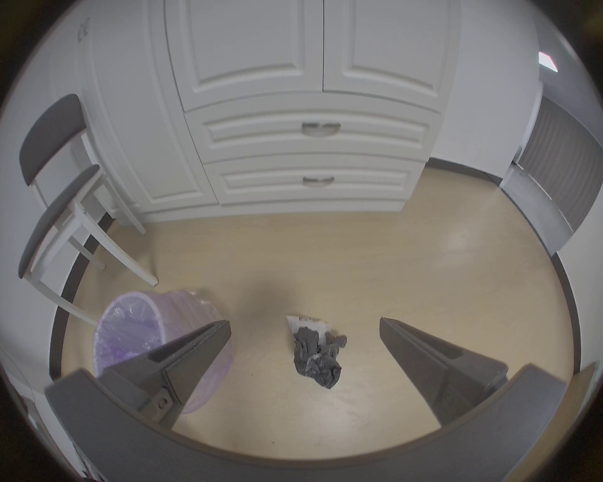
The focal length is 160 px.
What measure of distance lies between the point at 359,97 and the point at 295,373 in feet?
2.402

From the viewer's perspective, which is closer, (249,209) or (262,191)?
(262,191)

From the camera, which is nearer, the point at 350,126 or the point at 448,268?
the point at 350,126

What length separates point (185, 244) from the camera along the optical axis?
0.596 metres

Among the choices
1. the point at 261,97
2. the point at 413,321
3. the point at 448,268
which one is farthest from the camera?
the point at 448,268

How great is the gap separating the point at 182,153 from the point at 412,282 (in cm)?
88.4

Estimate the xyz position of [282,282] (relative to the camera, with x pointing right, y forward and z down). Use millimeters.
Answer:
(-57, 493, 127)

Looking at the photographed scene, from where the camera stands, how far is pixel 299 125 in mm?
401

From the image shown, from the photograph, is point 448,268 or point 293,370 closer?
point 293,370

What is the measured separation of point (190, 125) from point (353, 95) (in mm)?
474

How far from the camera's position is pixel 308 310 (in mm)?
436

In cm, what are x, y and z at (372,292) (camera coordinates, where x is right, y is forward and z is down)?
(21.5, 46.1, 15.5)

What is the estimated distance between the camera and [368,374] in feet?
1.055

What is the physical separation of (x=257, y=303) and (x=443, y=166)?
1.590 metres

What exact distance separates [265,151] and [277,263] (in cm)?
36.3

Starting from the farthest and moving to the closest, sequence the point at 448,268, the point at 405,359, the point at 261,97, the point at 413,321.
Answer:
1. the point at 448,268
2. the point at 413,321
3. the point at 261,97
4. the point at 405,359

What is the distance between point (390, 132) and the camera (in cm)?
40.2

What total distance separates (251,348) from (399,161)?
740mm

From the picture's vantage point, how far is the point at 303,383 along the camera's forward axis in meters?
0.319

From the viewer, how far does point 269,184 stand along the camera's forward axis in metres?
0.566

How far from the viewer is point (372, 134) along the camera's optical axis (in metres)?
0.414

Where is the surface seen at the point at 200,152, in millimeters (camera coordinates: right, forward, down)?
(-333, 442, -291)

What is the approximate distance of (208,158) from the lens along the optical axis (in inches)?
18.24
